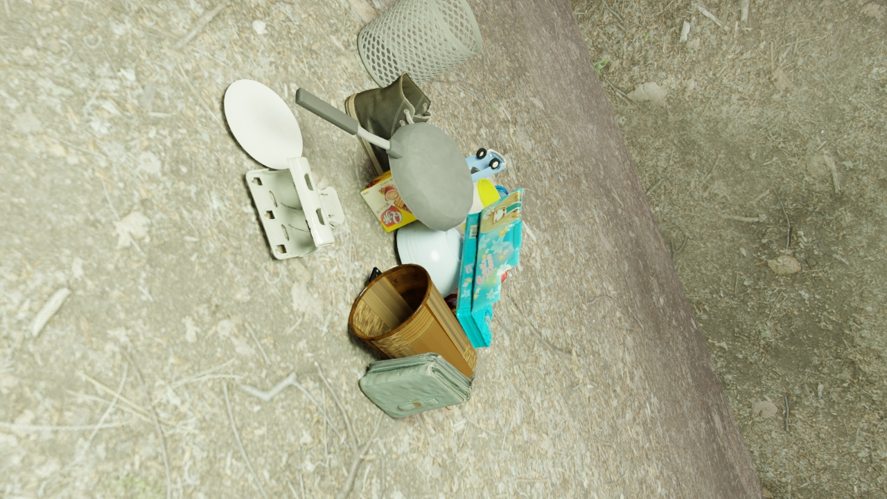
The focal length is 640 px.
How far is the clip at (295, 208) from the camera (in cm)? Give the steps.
Edge pixels: (290, 159), (322, 247)
Physical size ≈ 12.6 cm
Size in pixels = √((322 − 290)² + (247 − 159)²) = 94 px
Distance from the camera = focal length × physical size / size in pixels = 640 × 12.6 / 94 = 85.8 cm
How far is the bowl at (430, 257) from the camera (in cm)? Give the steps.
Edge pixels: (443, 231), (444, 297)
Physical size ≈ 11.1 cm
Size in pixels = √((444 − 443)² + (297 − 231)²) = 66 px
Distance from the camera = focal length × physical size / size in pixels = 640 × 11.1 / 66 = 107.6 cm
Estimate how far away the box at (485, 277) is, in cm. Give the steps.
Edge pixels: (497, 200), (481, 347)
Physical size ≈ 23.5 cm
Size in pixels = √((497 − 481)² + (347 − 200)²) = 148 px
Distance from the camera = focal length × physical size / size in pixels = 640 × 23.5 / 148 = 101.6 cm
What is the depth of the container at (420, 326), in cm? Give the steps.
Edge pixels: (349, 328), (462, 329)
Physical size ≈ 16.5 cm
Size in pixels = √((462 − 349)² + (329 − 328)²) = 113 px
Distance from the camera = focal length × physical size / size in pixels = 640 × 16.5 / 113 = 93.5 cm
